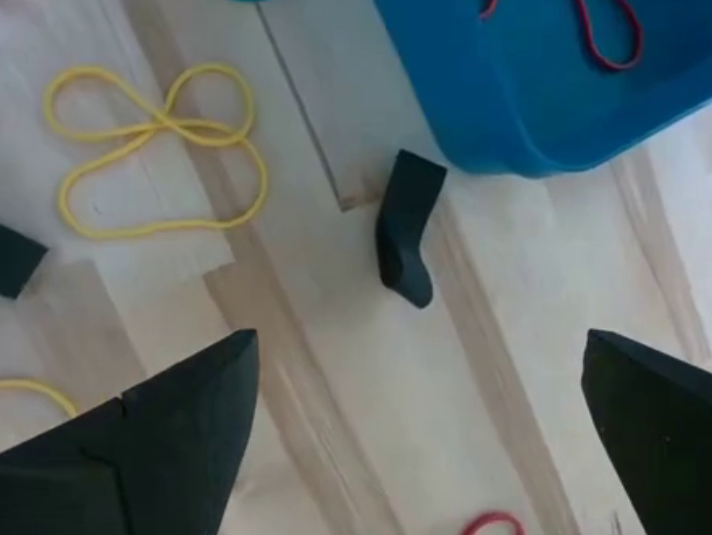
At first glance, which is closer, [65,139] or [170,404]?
[170,404]

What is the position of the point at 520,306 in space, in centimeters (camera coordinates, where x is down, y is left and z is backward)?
(1.7, -7.1, -22.3)

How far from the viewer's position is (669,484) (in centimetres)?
7.8

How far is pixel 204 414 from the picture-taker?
8.0 centimetres

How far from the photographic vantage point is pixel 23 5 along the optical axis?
0.18 meters

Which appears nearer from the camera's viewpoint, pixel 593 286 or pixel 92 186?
pixel 92 186

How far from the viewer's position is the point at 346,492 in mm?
204

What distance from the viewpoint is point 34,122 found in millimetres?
180

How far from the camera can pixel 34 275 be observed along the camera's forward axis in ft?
0.59

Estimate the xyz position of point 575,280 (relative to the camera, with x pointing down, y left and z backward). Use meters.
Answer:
(0.006, -0.098, -0.230)

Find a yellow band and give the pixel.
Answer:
(160, 141)

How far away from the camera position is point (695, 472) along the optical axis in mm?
73

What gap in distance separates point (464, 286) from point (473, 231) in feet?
0.08

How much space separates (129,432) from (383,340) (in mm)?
149

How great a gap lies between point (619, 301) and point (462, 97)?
128 millimetres

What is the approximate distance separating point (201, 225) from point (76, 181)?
0.140ft

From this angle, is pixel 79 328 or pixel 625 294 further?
pixel 625 294

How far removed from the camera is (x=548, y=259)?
0.743 feet

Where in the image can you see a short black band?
[407, 244]
